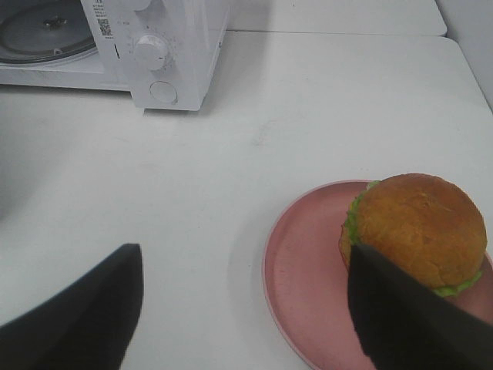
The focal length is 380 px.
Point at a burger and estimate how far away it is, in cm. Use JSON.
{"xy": [414, 217], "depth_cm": 30.8}
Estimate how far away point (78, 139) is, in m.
0.522
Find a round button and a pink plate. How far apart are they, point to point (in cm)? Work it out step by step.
Round button: pixel (163, 92), depth ≈ 51.2 cm
Pink plate: pixel (305, 274), depth ≈ 37.1 cm
Difference in the image plane ≈ 26.3 cm
Depth difference = 51.2 - 37.1 = 14.1 cm
Distance = √(difference in the image plane² + depth difference²) = √(26.3² + 14.1²) = 29.8 cm
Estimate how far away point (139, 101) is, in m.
0.529
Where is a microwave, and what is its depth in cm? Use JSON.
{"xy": [152, 49], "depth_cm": 44.6}
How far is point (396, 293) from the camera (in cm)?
9.1
